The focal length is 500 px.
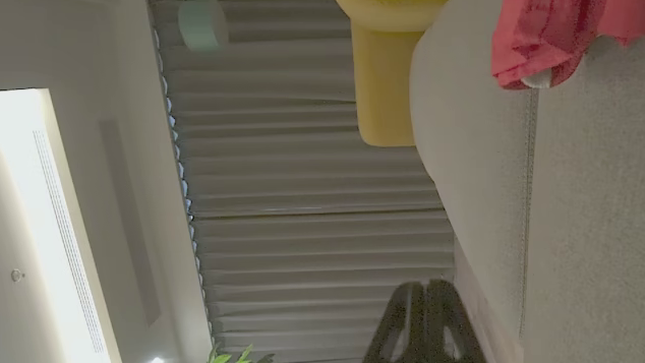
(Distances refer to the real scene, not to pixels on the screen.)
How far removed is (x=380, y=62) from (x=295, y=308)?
2.204 meters

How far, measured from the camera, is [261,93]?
150.75 inches

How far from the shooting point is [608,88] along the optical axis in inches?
9.24

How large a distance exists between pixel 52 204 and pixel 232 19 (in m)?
1.639

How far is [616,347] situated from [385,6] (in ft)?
5.164

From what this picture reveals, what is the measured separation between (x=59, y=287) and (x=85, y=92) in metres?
1.198

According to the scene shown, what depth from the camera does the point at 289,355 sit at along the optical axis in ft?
13.777

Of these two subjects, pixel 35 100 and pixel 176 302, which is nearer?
pixel 35 100

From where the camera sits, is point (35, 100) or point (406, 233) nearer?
point (35, 100)

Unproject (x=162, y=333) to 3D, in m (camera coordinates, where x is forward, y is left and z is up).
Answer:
(4.161, 1.265, -1.214)

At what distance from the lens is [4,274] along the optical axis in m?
2.791

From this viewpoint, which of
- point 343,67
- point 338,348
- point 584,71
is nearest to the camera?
point 584,71

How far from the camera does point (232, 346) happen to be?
4.241 m

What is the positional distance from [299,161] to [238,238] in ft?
2.576

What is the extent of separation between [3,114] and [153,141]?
1.147m

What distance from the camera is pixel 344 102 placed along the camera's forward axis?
12.360 feet

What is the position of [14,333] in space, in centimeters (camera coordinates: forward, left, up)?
(280.5, 157.4, -79.2)

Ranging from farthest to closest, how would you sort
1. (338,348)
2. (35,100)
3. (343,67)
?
1. (338,348)
2. (343,67)
3. (35,100)

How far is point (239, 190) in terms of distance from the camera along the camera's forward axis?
400.1cm

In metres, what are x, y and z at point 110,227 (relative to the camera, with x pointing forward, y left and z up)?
(3.633, 1.385, -0.322)

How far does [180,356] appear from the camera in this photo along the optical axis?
430.6cm

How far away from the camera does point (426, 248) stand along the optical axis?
3901mm
